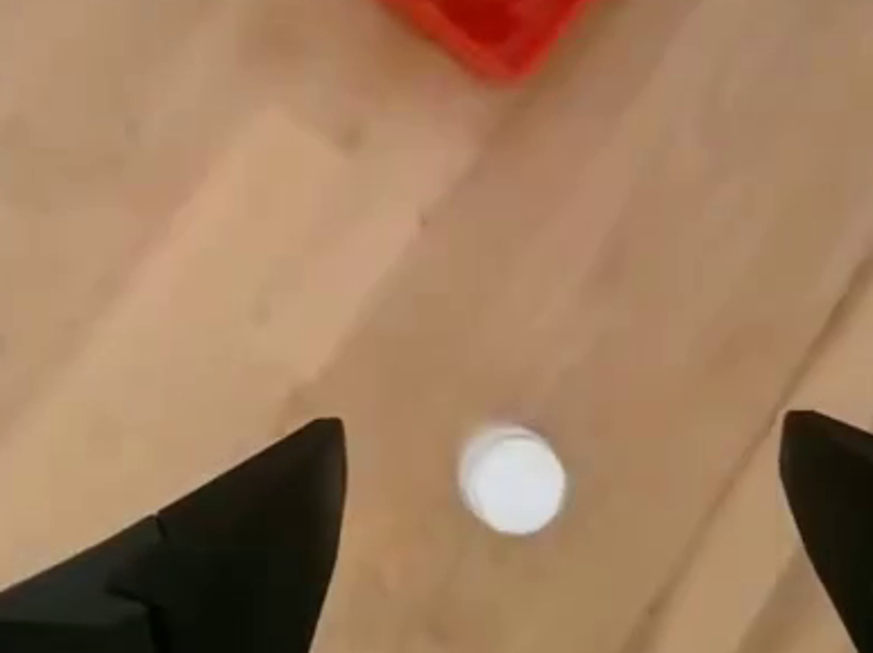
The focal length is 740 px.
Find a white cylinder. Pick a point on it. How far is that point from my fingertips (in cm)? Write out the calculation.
Where the fingertips would meet: at (559, 437), depth: about 11.0 cm
White cylinder: at (513, 472), depth: about 27.4 cm
Forward = object depth - fingertip depth = 27.4 - 11.0 = 16.4 cm
Right of the fingertips: about -0.2 cm
Down from the fingertips: about 4.2 cm
Distance = sqrt(forward^2 + right^2 + down^2) = sqrt(16.4^2 + (-0.2)^2 + 4.2^2) = 16.9 cm
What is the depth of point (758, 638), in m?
0.35
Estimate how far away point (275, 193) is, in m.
0.34
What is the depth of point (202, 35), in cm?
34.1
